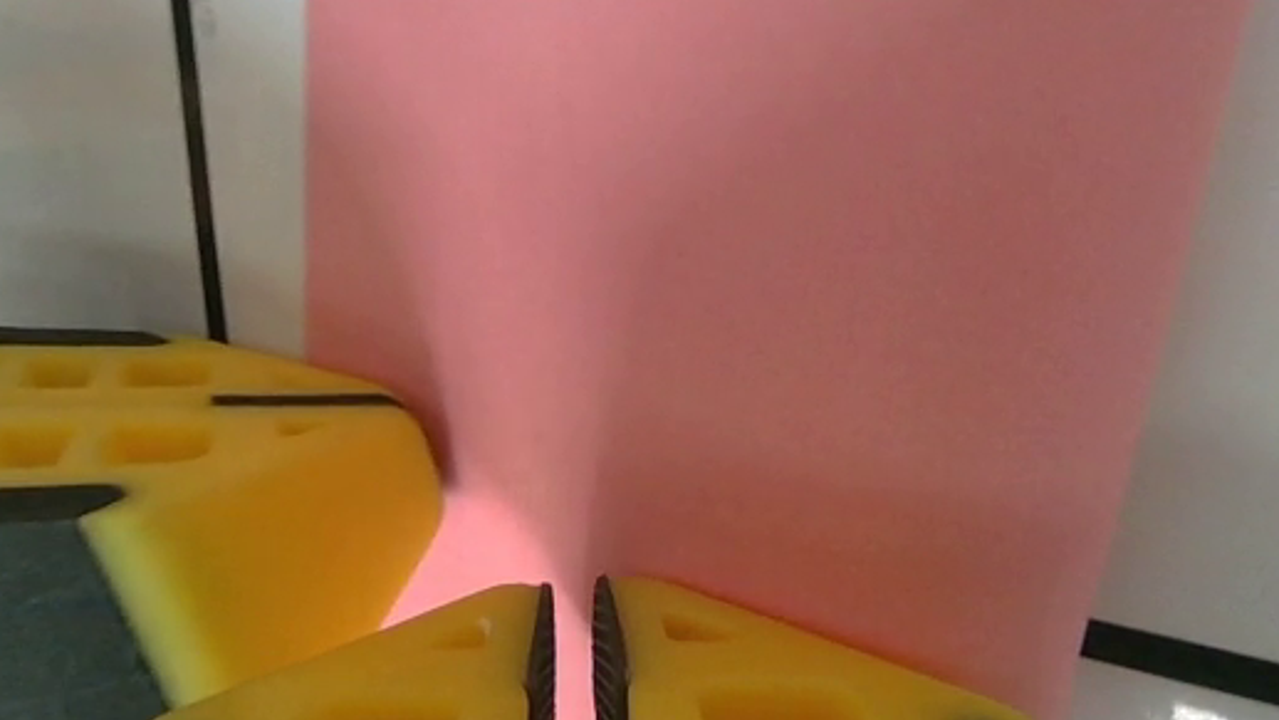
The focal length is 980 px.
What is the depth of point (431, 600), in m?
0.123
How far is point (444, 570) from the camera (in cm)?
12.1
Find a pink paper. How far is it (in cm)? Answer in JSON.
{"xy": [780, 13], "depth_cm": 8.6}
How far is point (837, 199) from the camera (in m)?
0.087
